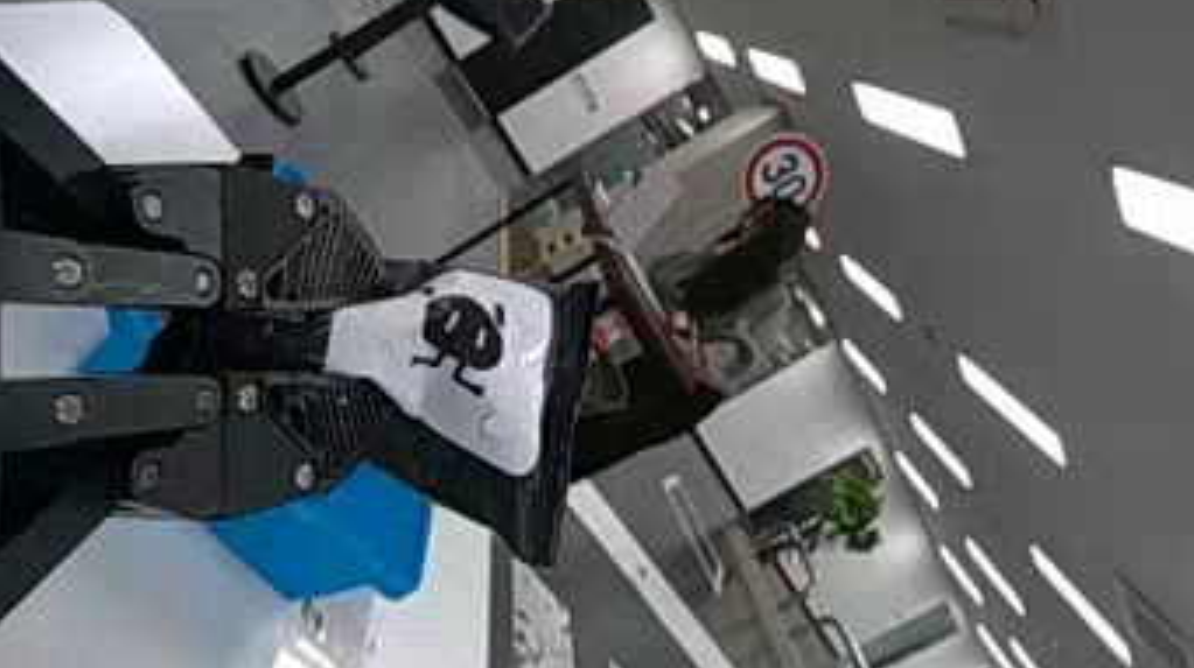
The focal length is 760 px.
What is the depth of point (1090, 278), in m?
3.375
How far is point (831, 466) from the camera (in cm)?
745.4
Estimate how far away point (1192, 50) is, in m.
2.264
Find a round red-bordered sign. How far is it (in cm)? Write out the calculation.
Position in the image: (786, 173)
Edge pixels: (747, 169), (828, 169)
Apparent span = 828 - 747 = 81 px
Real span ~ 39.3 cm
Depth = focal length * real span / apparent span = 760 * 39.3 / 81 = 368.7 cm
